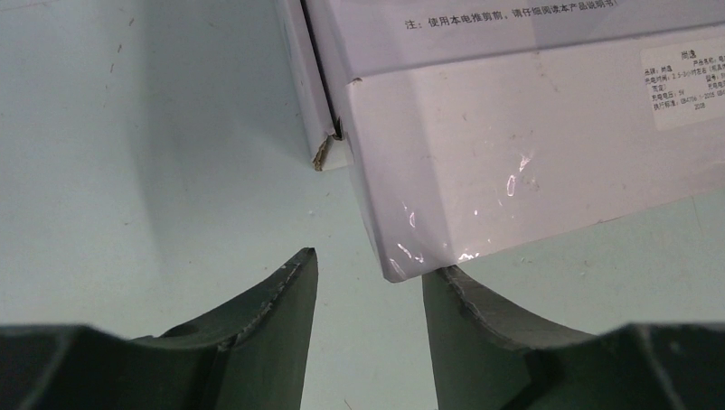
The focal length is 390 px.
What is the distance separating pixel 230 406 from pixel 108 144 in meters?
0.177

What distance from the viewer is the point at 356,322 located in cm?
20.3

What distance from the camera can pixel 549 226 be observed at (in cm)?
11.8

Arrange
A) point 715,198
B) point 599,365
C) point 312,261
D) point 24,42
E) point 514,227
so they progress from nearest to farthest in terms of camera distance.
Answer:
1. point 599,365
2. point 514,227
3. point 312,261
4. point 24,42
5. point 715,198

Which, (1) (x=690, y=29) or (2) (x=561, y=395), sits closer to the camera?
(2) (x=561, y=395)

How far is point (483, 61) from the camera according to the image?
119 mm

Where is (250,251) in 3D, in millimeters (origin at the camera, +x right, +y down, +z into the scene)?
(-56, 24, 198)

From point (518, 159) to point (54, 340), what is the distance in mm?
115

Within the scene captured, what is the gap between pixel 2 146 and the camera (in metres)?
0.183

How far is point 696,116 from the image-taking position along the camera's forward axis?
0.136m

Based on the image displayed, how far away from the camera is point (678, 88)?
0.442ft

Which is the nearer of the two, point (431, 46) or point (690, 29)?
point (431, 46)

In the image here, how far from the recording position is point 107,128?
193 mm

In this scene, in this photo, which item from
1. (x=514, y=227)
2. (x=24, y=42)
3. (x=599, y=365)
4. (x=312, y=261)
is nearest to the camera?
(x=599, y=365)

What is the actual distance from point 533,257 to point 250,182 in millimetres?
167

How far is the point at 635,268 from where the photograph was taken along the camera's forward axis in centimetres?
24.1

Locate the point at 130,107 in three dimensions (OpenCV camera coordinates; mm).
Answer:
(-116, -48, 196)

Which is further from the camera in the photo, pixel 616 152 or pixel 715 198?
pixel 715 198

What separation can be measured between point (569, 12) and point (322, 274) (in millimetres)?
156

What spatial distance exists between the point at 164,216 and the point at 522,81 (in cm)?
17.0

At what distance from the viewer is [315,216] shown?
0.207 meters

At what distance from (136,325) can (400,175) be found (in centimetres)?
15.3

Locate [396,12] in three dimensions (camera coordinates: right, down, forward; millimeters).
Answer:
(11, -60, 121)
